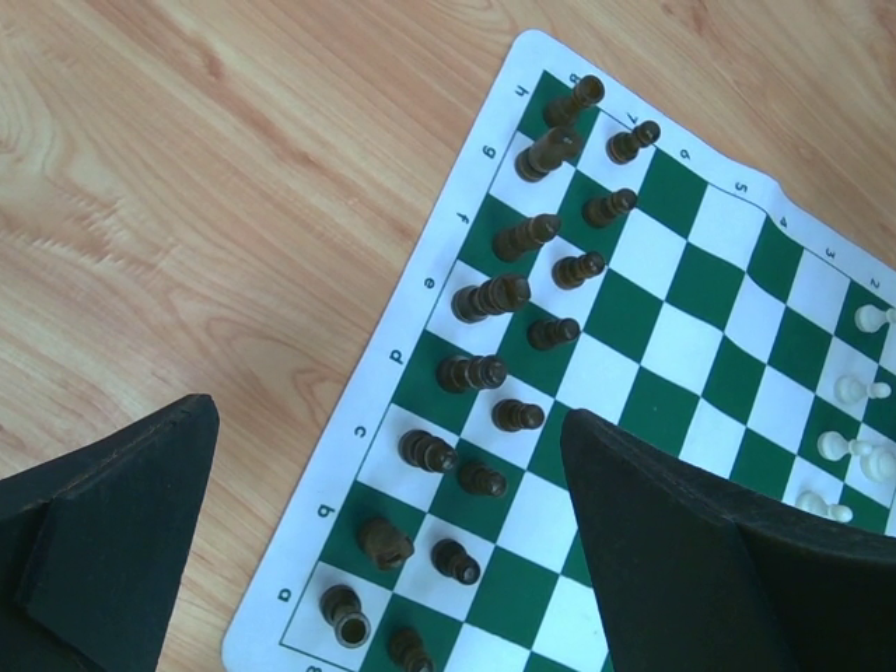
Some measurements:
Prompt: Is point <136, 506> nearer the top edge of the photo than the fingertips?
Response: No.

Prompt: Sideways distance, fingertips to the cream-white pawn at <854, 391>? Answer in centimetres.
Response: 26.4cm to the right.

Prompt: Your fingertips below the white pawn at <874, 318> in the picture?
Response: Yes.

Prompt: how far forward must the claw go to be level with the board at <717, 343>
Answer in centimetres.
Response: Around 12.7cm.

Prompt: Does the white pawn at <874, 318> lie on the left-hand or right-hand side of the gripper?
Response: Right.

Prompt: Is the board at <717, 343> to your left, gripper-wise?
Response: No.

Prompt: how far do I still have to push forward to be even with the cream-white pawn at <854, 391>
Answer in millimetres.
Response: Around 121mm.

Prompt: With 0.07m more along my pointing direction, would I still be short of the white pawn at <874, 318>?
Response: Yes.

